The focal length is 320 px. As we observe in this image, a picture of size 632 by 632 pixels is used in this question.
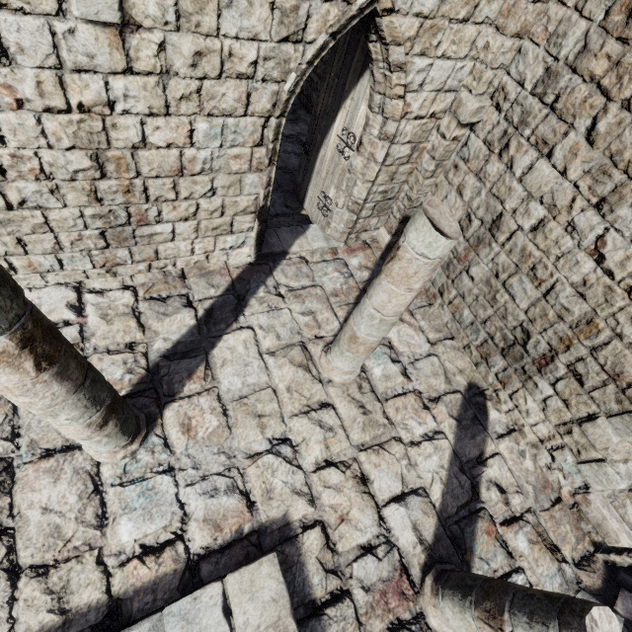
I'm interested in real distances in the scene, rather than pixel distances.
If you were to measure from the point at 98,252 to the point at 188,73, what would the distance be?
10.1 ft

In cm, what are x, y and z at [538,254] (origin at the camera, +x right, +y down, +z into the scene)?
(337, -93, 478)

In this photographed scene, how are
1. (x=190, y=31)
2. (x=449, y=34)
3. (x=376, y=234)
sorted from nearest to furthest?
(x=190, y=31), (x=449, y=34), (x=376, y=234)

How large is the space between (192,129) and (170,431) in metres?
4.10

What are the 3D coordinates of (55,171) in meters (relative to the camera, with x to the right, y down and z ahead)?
(-3.22, -1.79, 3.91)

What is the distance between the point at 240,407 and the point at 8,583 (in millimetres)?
2934

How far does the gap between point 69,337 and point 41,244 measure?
1410 millimetres

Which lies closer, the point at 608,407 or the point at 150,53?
the point at 150,53

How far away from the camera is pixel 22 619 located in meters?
3.20

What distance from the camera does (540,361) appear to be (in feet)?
16.8

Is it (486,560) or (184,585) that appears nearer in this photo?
(184,585)

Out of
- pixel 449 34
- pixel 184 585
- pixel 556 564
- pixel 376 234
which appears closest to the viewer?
pixel 184 585

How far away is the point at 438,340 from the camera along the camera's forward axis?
256 inches

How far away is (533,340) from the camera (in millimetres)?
5148

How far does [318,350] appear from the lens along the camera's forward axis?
224 inches

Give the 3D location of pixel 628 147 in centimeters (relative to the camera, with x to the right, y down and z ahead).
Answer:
(367, -198, 371)

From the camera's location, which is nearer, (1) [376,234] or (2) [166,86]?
(2) [166,86]

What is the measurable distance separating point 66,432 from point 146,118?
11.9ft

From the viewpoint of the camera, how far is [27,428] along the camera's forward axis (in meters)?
4.10

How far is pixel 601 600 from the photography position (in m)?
4.58

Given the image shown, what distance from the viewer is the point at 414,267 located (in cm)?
318

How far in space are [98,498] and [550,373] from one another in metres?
6.64

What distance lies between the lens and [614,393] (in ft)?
14.2
